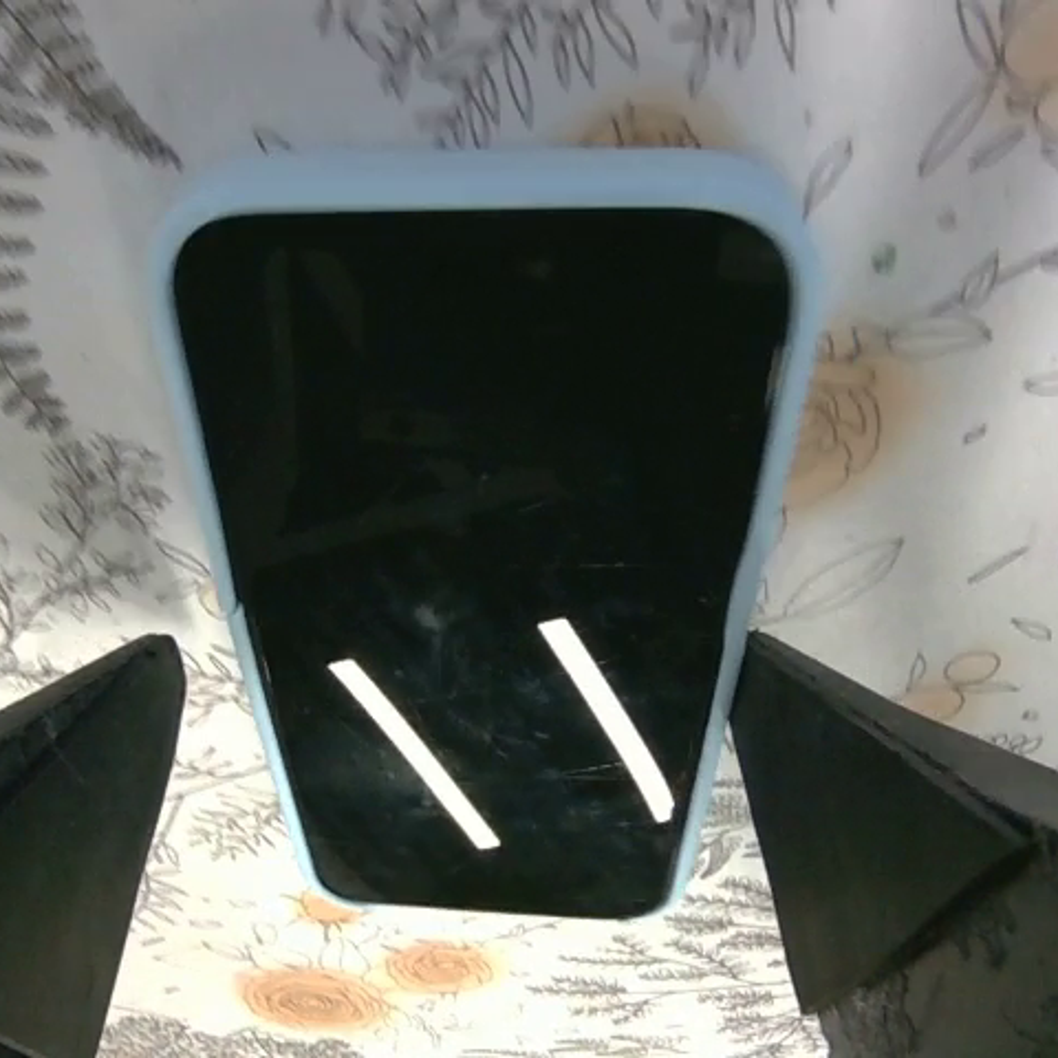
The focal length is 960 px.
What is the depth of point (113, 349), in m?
0.125
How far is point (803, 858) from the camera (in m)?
0.117
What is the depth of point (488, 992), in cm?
24.6
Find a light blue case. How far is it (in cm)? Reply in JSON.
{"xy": [483, 530], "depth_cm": 12.8}
